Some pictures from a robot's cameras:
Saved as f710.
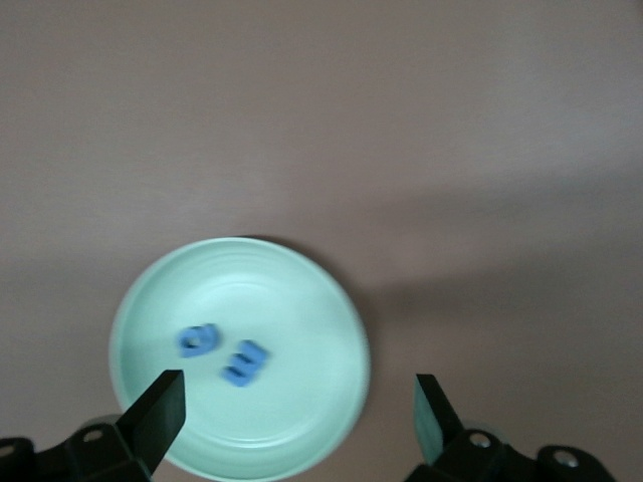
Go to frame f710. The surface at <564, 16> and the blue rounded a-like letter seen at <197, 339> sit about 0.382 metres from each other.
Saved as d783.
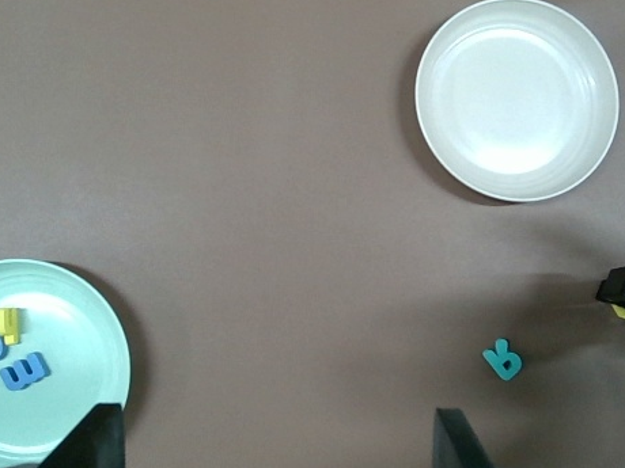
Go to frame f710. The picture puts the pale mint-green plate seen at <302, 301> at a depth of 0.312 metres.
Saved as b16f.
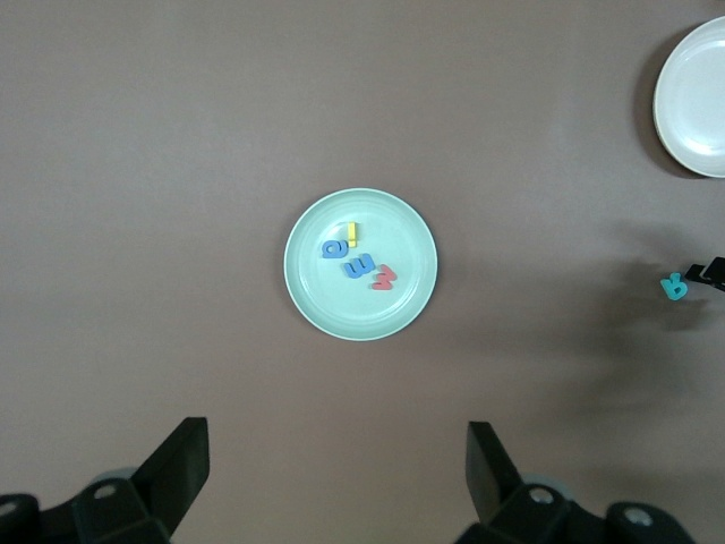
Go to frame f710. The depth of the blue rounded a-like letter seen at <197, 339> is 0.320 metres.
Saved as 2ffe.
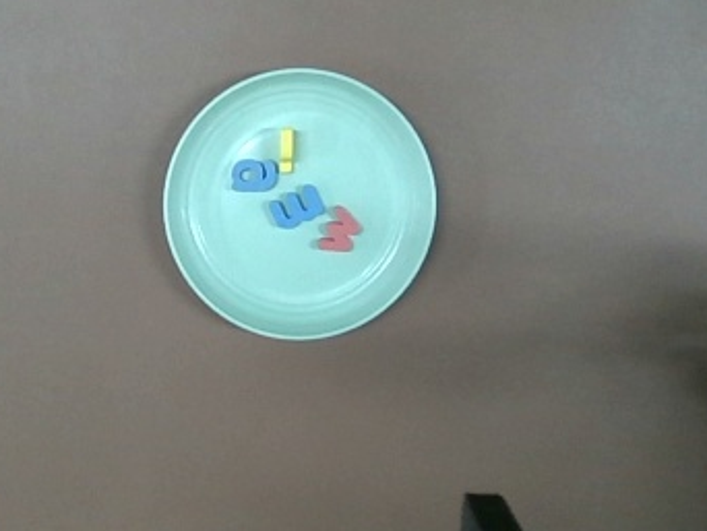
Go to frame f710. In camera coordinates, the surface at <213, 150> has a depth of 0.313 metres.
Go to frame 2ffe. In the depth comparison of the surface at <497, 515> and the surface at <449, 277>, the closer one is the surface at <497, 515>.
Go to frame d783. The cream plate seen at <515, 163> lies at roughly 0.515 metres from the camera.
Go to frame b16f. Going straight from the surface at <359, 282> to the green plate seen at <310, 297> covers 0.069 metres.
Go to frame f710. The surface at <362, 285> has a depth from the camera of 0.318 metres.
